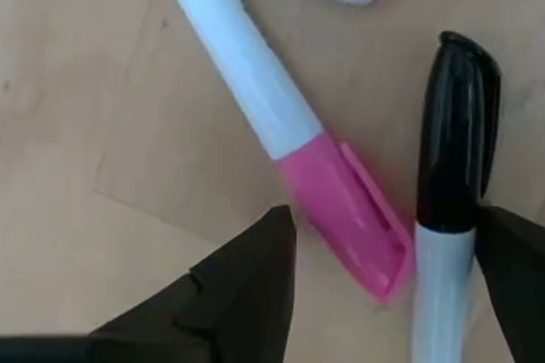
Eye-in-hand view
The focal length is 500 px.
To push the black cap seen at column 454, row 148 away from the pink cap seen at column 347, row 213, which side of the black cap seen at column 454, row 148 does my hand go on, right or left, from the camera's view? left
If the photo were mistakenly rotated 180 degrees and then flipped top-to-bottom, which side of centre would the black cap seen at column 454, row 148 be on, right or left? left
